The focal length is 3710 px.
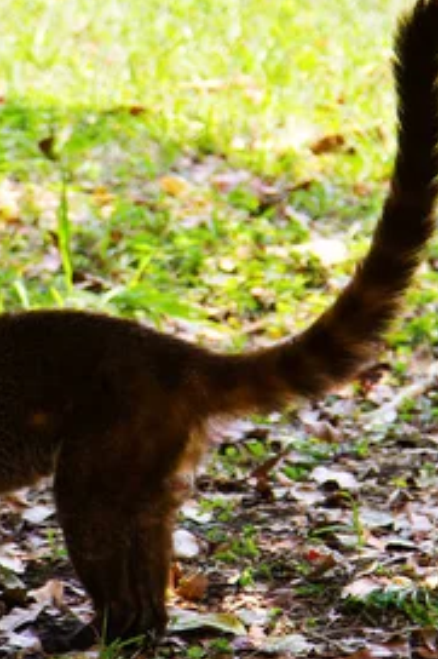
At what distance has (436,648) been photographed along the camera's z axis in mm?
8879

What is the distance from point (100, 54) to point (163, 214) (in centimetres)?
284

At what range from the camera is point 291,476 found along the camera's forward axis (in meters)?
11.1

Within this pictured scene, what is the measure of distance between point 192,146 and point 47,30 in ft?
7.40

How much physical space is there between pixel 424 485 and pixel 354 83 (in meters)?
5.35

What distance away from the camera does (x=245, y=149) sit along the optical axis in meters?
15.1

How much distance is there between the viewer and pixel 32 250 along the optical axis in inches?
540

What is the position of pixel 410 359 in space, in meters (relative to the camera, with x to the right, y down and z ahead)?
(0.64, 0.10, 12.53)

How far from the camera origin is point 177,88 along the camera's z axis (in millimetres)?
16005

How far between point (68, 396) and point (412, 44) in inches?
75.5

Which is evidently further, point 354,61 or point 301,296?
point 354,61

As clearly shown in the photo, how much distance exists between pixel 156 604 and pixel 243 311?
3939 mm

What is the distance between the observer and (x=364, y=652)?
8906 millimetres

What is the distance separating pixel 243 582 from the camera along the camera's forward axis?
9798 millimetres

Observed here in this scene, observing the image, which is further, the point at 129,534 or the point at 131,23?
the point at 131,23

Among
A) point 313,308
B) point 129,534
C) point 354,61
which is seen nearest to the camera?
point 129,534

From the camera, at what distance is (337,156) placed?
15.1 m

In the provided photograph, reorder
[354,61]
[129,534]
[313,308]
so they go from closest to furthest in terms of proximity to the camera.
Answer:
1. [129,534]
2. [313,308]
3. [354,61]

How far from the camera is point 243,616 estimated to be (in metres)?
9.45

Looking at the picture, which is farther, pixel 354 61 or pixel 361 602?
pixel 354 61

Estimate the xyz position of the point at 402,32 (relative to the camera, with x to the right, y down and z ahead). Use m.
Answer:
(0.37, -0.60, 7.52)

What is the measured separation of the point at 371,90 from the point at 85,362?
695 cm

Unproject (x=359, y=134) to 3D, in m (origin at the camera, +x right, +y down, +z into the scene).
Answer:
(0.58, -0.80, 15.30)
